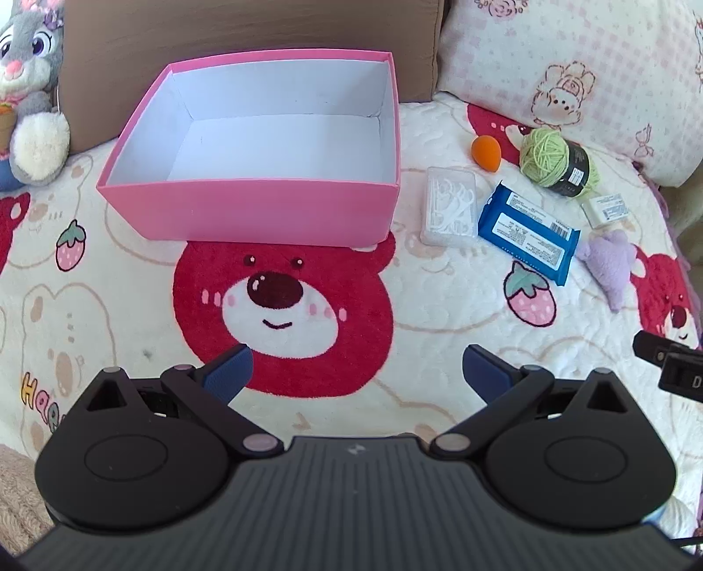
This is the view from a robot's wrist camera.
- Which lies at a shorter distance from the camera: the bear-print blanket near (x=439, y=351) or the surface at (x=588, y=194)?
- the bear-print blanket near (x=439, y=351)
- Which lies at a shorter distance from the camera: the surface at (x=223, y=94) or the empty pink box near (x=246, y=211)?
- the empty pink box near (x=246, y=211)
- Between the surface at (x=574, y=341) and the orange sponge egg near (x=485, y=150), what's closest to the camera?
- the surface at (x=574, y=341)
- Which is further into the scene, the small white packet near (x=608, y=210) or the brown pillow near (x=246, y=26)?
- the small white packet
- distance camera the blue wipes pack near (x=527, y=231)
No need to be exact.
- around 340mm
